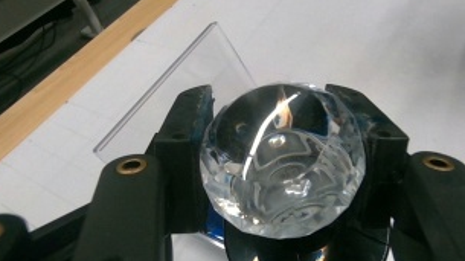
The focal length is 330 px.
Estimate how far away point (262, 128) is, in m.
0.09
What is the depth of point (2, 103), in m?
1.47
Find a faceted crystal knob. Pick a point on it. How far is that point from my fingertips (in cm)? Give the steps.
Where the fingertips would meet: pixel (266, 120), depth ≈ 10.8 cm
Faceted crystal knob: pixel (284, 161), depth ≈ 8.4 cm
Forward = object depth - fingertip depth = 8.4 - 10.8 = -2.4 cm
Right of the fingertips ≈ 0.3 cm
Down from the fingertips ≈ 1.1 cm
Straight-line distance = √(forward² + right² + down²) = √((-2.4)² + 0.3² + 1.1²) = 2.7 cm
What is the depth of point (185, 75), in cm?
24.7
